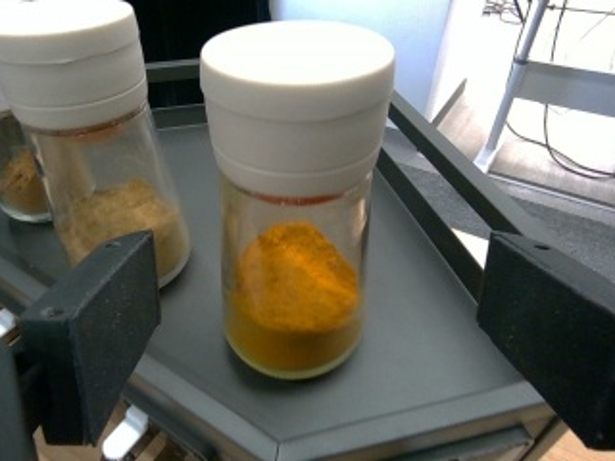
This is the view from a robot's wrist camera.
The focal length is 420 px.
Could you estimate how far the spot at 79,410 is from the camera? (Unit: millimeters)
64 mm
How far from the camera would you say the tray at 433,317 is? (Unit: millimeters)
195 mm
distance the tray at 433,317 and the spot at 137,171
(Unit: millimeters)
145 mm
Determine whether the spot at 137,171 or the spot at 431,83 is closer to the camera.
The spot at 137,171
